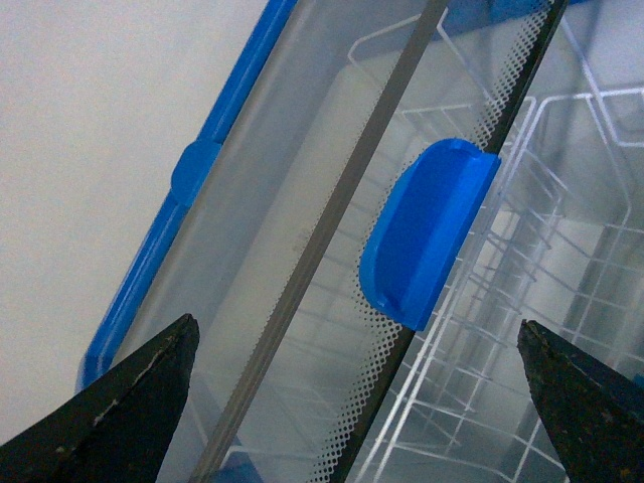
Width-wise, the lid handle comes in at 37 mm.
The depth of the lid handle is 170 mm.
Lengthwise, the lid handle comes in at around 80 mm.
